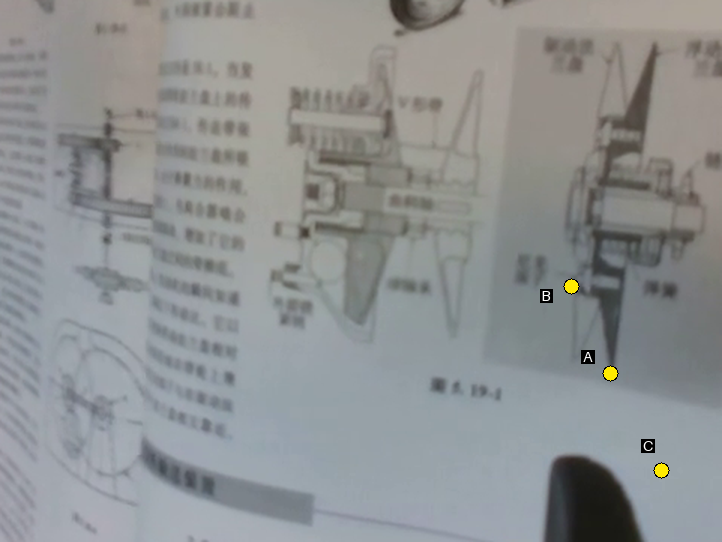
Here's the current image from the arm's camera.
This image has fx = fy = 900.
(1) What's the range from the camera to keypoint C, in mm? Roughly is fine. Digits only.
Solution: 136
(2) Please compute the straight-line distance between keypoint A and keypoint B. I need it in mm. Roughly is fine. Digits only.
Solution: 14
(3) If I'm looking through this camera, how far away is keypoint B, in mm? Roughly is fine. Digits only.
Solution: 141
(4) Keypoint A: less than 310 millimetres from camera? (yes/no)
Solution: yes
